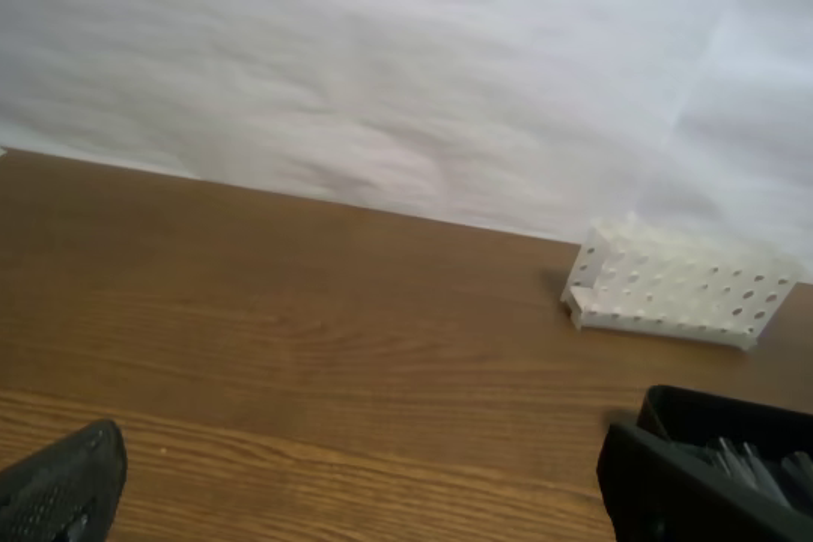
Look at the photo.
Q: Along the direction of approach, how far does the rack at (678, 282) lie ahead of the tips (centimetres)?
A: 32.7 centimeters
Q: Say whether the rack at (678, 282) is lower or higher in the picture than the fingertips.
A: higher
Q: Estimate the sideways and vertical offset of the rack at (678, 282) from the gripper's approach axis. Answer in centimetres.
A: 28.0 centimeters to the right, 12.9 centimeters down
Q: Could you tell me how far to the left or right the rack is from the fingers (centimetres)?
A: 28.0 centimeters to the right
